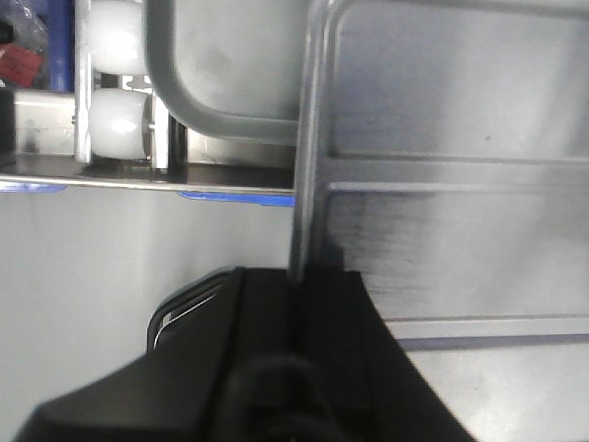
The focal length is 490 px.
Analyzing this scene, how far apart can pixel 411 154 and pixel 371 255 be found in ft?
0.099

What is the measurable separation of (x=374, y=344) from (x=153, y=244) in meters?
0.918

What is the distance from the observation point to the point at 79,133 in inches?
9.37

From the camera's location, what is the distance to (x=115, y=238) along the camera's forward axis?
945mm

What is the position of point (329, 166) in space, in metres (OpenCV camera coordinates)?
(0.009, -0.014, 0.129)

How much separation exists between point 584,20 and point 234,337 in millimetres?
129

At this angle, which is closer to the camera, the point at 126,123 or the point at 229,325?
the point at 229,325

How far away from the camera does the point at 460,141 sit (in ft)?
0.448

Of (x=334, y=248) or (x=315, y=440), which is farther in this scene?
(x=334, y=248)

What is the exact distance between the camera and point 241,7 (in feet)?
0.718

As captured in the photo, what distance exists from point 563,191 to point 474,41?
5.5 cm

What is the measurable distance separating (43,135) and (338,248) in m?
0.178

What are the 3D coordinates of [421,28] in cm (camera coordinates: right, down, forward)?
(3.3, -5.0, 12.6)

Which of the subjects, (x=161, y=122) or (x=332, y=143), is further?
(x=161, y=122)

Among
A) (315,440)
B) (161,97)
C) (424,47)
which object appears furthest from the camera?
(161,97)

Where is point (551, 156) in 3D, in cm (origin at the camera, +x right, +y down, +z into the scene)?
(7.5, -1.9, 14.5)

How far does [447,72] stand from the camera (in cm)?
13.1

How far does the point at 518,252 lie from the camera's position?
151 millimetres

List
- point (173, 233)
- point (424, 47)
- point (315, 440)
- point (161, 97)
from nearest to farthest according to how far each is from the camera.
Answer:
point (315, 440) → point (424, 47) → point (161, 97) → point (173, 233)

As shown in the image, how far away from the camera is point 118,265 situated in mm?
950

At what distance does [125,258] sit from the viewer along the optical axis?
0.950 metres

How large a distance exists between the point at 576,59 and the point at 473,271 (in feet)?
0.219

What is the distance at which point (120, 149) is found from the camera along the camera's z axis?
9.34 inches
